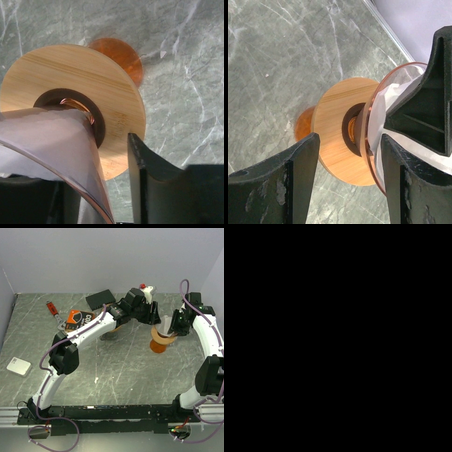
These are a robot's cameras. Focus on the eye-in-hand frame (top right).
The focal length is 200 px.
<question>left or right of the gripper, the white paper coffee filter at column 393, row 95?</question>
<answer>right</answer>
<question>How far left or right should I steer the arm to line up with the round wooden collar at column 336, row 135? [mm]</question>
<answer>16 left</answer>
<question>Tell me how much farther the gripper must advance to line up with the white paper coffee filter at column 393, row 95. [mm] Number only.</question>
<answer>18</answer>
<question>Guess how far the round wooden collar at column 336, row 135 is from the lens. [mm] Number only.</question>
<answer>206</answer>
